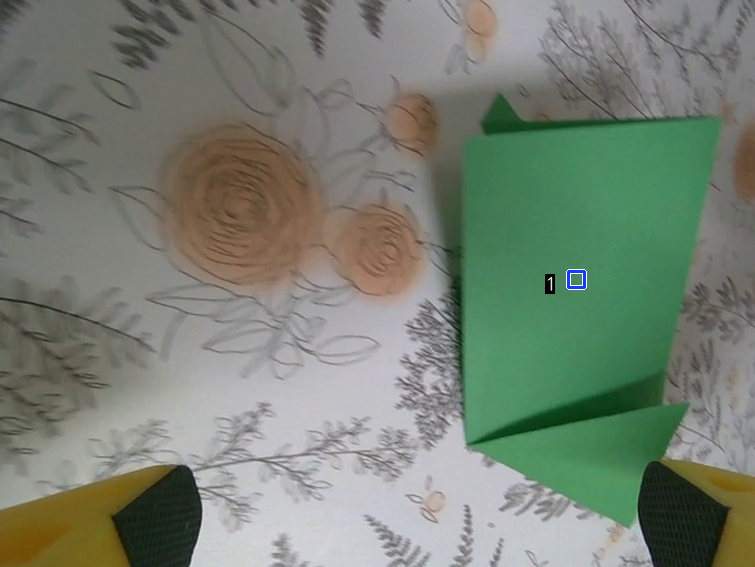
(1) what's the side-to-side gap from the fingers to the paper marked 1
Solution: 55 mm right, roughly.
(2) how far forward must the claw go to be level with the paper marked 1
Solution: About 86 mm along the axis.
